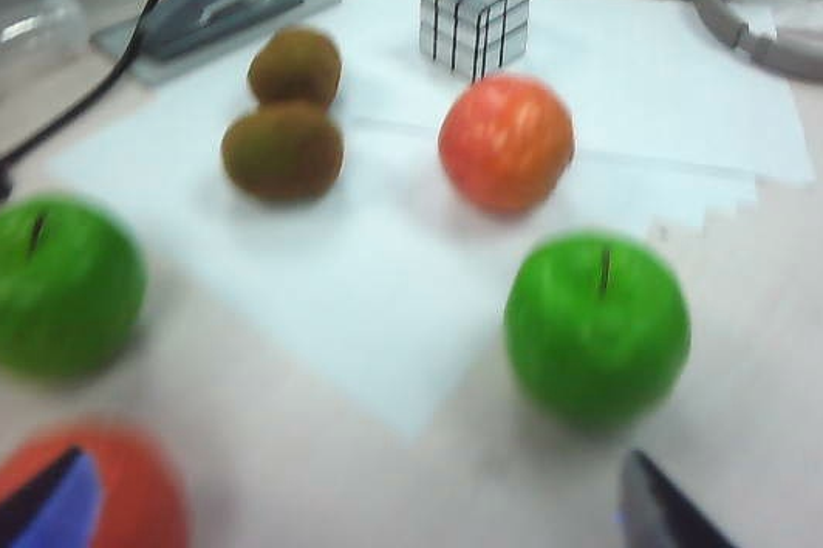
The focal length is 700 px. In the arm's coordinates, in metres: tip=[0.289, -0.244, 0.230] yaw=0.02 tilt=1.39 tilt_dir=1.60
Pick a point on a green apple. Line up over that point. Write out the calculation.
Green apple: at (45, 284)
Spot straight below the gripper: below the picture
Offset right in the picture ≈ -0.156 m
Offset up in the picture ≈ 0.147 m
Picture right, in the arm's axes = (cos(yaw), sin(yaw)) = (cos(0.02), sin(0.02)) = (1.000, 0.020)
Picture up, in the arm's axes = (-sin(yaw), cos(yaw)) = (-0.020, 1.000)
Move = offset right × picture right + offset up × picture up = -0.156 × (1.000, 0.020) + 0.147 × (-0.020, 1.000) = (-0.159, 0.144) m
Target = tip + move = (0.289, -0.244) + (-0.159, 0.144) = (0.130, -0.100) m
Distance to move = √((-0.159)² + 0.144²) = 0.215 m
Lined up before the move (within 0.02 m)? 0.215 ≥ 0.02, so no
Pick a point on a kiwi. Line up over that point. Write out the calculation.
Kiwi: at (282, 152)
Spot straight below the gripper: below the picture
Offset right in the picture ≈ -0.080 m
Offset up in the picture ≈ 0.262 m
Picture right, in the arm's axes = (cos(yaw), sin(yaw)) = (cos(0.02), sin(0.02)) = (1.000, 0.020)
Picture up, in the arm's axes = (-sin(yaw), cos(yaw)) = (-0.020, 1.000)
Move = offset right × picture right + offset up × picture up = -0.080 × (1.000, 0.020) + 0.262 × (-0.020, 1.000) = (-0.085, 0.260) m
Target = tip + move = (0.289, -0.244) + (-0.085, 0.260) = (0.204, 0.016) m
Distance to move = √((-0.085)² + 0.260²) = 0.274 m
Lined up before the move (within 0.02 m)? 0.274 ≥ 0.02, so no
